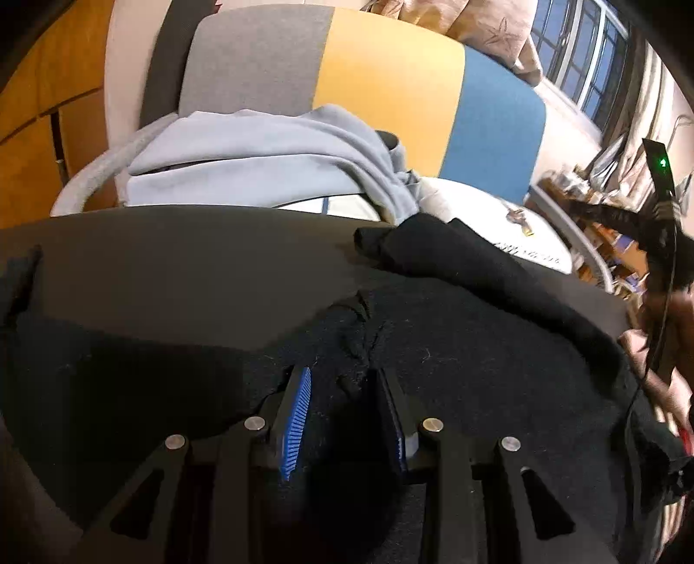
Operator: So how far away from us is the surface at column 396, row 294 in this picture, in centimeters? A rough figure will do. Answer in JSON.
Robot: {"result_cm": 19}
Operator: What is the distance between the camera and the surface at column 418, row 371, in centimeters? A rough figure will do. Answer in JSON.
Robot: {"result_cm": 15}
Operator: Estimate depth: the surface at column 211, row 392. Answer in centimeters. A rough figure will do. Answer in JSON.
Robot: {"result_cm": 12}
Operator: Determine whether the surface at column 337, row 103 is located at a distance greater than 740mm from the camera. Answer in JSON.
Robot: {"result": false}
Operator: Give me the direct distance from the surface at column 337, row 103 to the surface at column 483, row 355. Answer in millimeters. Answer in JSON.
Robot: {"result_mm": 660}
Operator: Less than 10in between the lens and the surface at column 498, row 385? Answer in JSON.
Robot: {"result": true}
